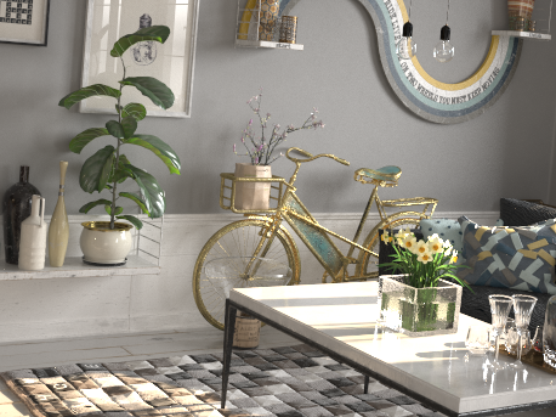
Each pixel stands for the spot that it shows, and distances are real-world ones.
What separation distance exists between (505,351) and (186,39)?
257 centimetres

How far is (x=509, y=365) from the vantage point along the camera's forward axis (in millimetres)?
3492

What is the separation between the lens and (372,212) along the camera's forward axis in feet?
20.3

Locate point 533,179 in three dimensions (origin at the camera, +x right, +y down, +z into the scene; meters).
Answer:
(1.63, -0.18, 6.79)

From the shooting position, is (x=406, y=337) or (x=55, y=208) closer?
(x=406, y=337)

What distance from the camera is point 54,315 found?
210 inches

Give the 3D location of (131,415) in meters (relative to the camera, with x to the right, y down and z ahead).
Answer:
(-0.56, 0.79, 4.27)

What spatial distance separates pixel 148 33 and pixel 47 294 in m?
1.37

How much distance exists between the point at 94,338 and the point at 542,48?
3.29 meters

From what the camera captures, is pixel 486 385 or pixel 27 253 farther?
pixel 27 253

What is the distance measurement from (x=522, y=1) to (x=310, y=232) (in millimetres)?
1953

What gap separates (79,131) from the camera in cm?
525

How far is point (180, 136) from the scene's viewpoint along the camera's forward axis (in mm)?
5517

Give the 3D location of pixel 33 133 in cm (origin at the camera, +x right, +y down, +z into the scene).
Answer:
(-115, -36, 514)

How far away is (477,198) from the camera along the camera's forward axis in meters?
6.58

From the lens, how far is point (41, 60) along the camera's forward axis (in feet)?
16.7

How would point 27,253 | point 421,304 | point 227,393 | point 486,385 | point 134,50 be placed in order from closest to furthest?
1. point 486,385
2. point 421,304
3. point 227,393
4. point 27,253
5. point 134,50

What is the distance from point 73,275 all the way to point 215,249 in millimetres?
782

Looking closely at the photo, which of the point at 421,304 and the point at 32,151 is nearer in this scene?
the point at 421,304

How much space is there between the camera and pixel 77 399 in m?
4.41

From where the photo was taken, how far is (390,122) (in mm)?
6157

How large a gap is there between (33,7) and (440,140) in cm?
255

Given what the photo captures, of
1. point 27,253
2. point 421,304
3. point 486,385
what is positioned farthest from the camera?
point 27,253
